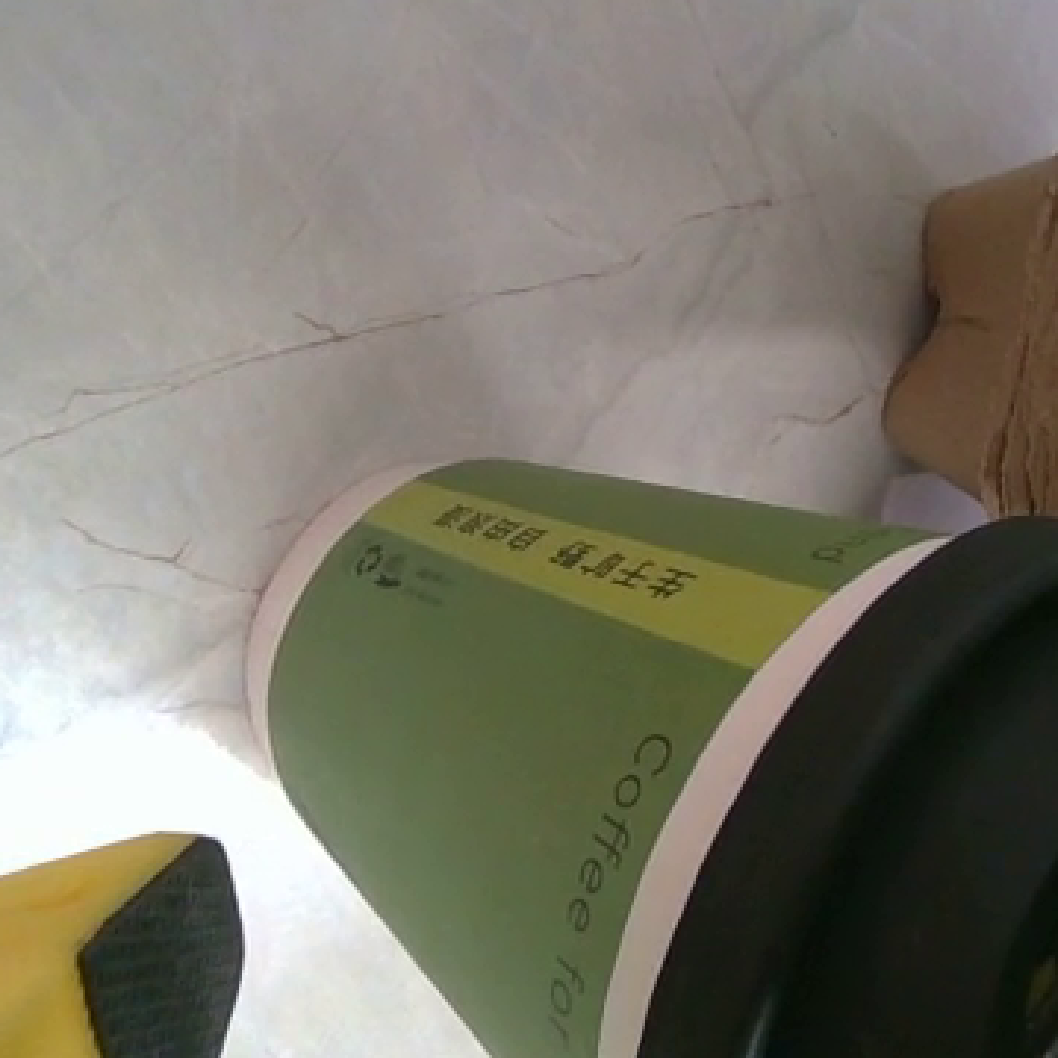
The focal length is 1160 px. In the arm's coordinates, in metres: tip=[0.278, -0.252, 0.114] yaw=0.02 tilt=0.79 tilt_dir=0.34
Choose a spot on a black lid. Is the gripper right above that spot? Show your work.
Black lid: pixel (976, 750)
Spot straight below the gripper: (644, 892)
Gap right in the image ≈ 0.022 m
Gap up in the image ≈ 0.011 m
Image right, in the arm's axes = (cos(yaw), sin(yaw)) = (cos(0.02), sin(0.02)) = (1.000, 0.020)
Image up, in the arm's axes = (-sin(yaw), cos(yaw)) = (-0.020, 1.000)
Move = gap right × image right + gap up × image up = 0.022 × (1.000, 0.020) + 0.011 × (-0.020, 1.000) = (0.022, 0.011) m
Goal = tip + move = (0.278, -0.252) + (0.022, 0.011) = (0.300, -0.241) m
Length of the move = √(0.022² + 0.011²) = 0.025 m
Lined up (within 0.02 m)? 0.025 ≥ 0.02, so no
